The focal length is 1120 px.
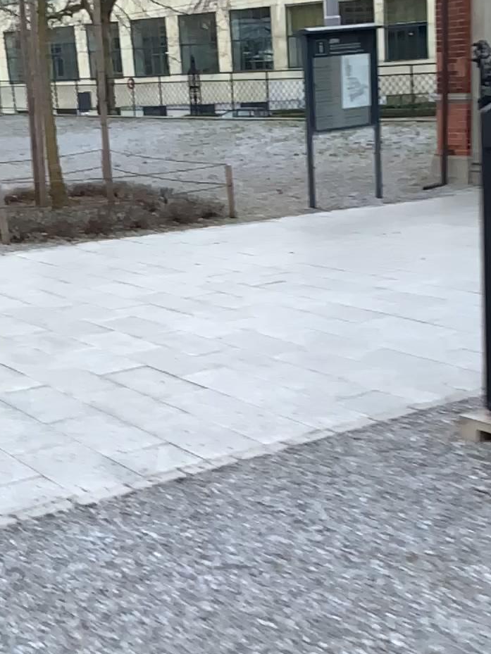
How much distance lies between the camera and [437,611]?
10.3 ft

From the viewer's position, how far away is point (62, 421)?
16.3 ft

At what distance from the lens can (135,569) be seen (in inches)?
138

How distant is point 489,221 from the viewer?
4.34 m

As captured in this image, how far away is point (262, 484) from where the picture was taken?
4194mm

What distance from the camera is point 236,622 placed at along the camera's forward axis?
313 cm

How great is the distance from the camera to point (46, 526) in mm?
3894

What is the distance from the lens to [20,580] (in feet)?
11.4

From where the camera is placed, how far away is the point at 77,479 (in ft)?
14.1
